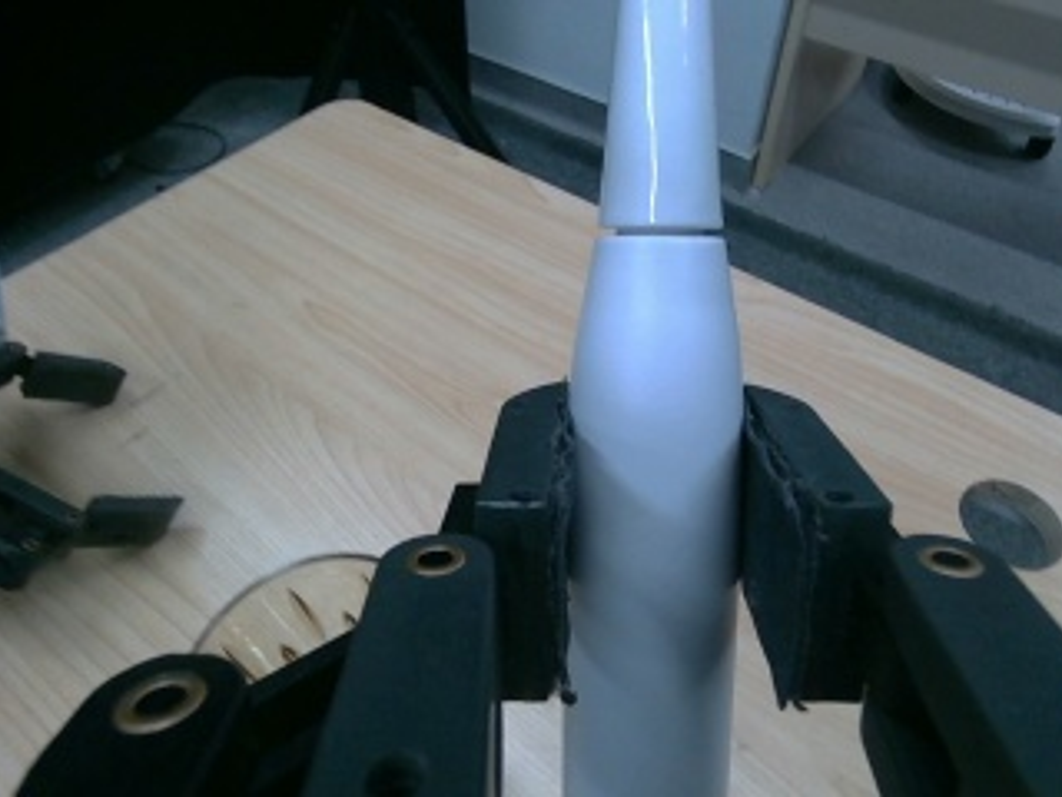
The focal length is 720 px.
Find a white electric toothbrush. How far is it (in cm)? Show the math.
Position in the image: (655, 370)
Edges: (571, 397), (741, 400)
Apparent size = √((741 − 571)² + (400 − 397)²) = 170 px
True size ≈ 2.2 cm
Distance = focal length × true size / apparent size = 720 × 2.2 / 170 = 9.3 cm
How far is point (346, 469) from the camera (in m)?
0.356
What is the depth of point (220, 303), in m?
0.426
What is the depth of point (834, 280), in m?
1.413
